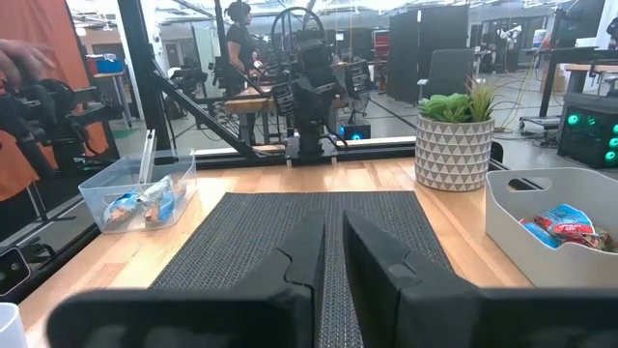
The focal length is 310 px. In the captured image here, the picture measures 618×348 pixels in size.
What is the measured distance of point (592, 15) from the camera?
11.087 feet

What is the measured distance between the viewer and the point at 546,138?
138.73 inches

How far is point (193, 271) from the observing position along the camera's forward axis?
15.53 inches

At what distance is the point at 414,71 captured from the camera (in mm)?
4229

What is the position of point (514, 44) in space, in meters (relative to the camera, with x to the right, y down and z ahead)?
(2.706, -1.669, 4.048)

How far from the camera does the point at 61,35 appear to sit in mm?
2483

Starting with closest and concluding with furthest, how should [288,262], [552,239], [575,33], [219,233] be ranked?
[288,262] < [552,239] < [219,233] < [575,33]

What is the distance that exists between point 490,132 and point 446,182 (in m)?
0.109

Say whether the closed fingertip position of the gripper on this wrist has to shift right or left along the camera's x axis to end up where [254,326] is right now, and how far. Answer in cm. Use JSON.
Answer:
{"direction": "left", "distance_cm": 1.6}

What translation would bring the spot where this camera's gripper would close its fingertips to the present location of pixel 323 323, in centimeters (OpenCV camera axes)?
(0.6, 12.9, 19.6)

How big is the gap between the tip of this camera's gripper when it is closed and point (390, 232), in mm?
365

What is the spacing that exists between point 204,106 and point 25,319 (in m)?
0.561

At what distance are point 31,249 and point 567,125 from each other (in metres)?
4.030

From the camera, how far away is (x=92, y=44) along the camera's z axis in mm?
3924

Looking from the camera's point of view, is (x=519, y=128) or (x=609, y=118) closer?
(x=609, y=118)

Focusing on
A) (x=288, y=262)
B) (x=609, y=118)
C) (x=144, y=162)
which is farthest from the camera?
(x=609, y=118)

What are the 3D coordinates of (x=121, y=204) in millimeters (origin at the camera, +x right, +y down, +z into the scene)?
(-283, 48, 475)

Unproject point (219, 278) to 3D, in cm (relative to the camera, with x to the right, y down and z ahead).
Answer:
(-10.5, 12.7, 37.6)

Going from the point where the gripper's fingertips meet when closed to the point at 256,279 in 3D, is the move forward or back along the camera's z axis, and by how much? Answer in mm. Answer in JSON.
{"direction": "back", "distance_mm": 49}

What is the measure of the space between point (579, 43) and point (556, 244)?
445.0cm

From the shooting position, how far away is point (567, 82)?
3.459 metres

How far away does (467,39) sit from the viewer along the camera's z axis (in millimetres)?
3936

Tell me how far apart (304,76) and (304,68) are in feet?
0.051

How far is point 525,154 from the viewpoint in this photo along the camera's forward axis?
10.593 feet

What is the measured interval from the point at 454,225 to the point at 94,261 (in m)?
0.513

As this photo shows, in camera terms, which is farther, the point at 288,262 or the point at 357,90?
the point at 357,90

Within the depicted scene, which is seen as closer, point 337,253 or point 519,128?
point 337,253
